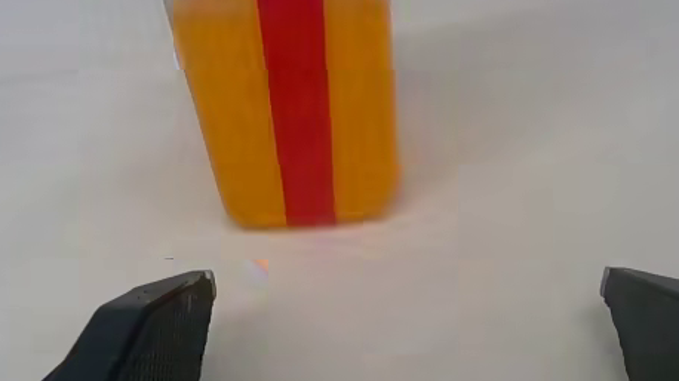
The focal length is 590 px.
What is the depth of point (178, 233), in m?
0.132
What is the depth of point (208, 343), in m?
0.109
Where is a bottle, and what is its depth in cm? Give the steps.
Location: (282, 45)
Endpoints: (178, 55), (390, 44)
Size in pixels = sqrt((390 - 178)^2 + (55 - 44)^2) = 212 px
Real size ≈ 4.0 cm
Distance = focal length * real size / size in pixels = 590 * 4.0 / 212 = 11.1 cm
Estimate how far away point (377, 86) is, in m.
0.115
